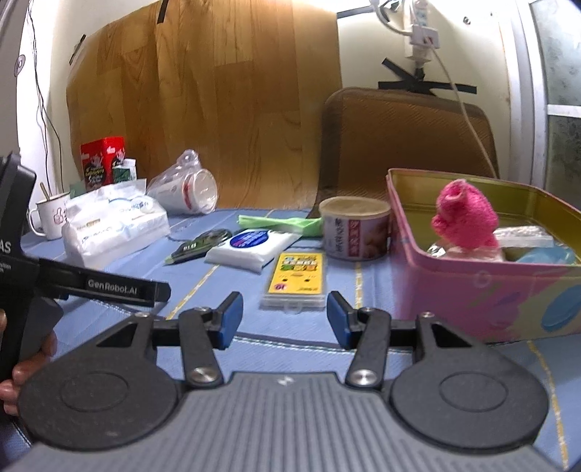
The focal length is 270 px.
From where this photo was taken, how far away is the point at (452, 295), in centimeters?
Around 15 centimetres.
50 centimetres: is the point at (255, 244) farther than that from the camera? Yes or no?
No.
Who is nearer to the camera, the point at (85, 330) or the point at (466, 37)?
The point at (85, 330).
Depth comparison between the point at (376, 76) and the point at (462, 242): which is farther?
The point at (376, 76).
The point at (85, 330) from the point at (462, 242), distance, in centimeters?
Around 35 centimetres.
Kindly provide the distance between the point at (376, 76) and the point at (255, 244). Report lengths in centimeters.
Around 41 centimetres.
